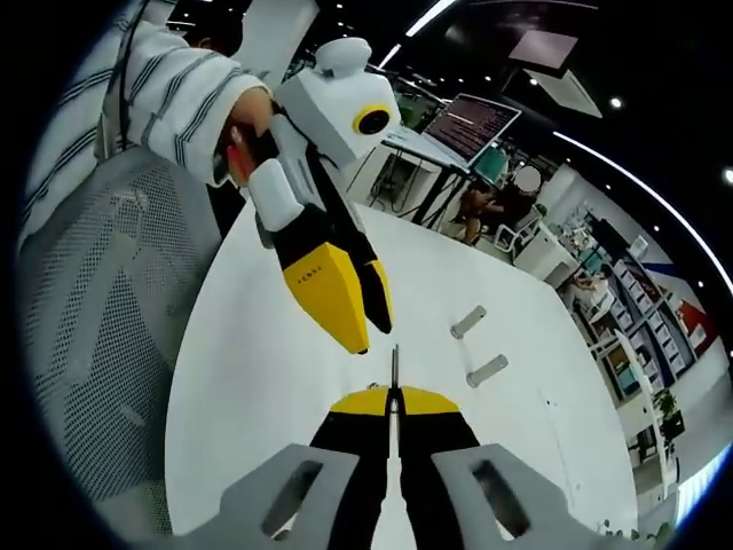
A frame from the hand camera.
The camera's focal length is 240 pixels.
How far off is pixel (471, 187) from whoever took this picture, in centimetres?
205.4 cm.

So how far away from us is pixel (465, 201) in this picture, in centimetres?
209.5 cm.

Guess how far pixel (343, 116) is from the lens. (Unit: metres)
0.118 m.

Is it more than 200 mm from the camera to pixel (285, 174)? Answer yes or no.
No.

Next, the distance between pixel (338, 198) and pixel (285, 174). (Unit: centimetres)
5.5 cm.

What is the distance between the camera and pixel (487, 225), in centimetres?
207.5 cm.

